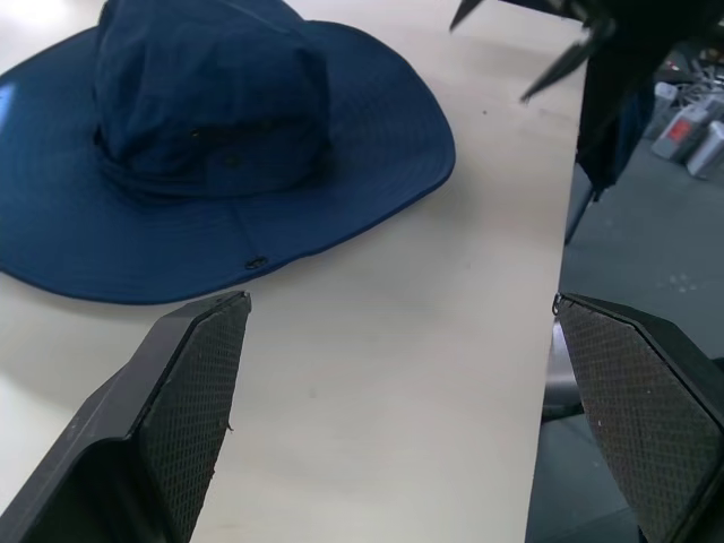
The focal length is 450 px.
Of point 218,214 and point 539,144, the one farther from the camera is point 539,144.
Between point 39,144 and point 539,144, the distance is 13.3 inches.
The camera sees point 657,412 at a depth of 2.7 inches.
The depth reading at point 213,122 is 8.5 inches.
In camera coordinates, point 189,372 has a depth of 2.7 inches.
